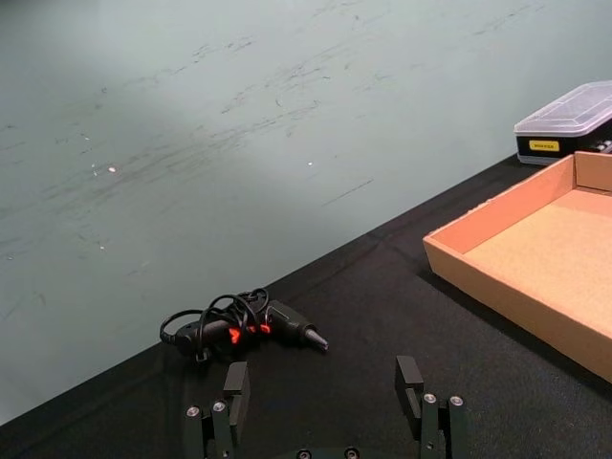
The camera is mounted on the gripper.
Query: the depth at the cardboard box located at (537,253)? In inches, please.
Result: I'd estimate 13.1 inches.
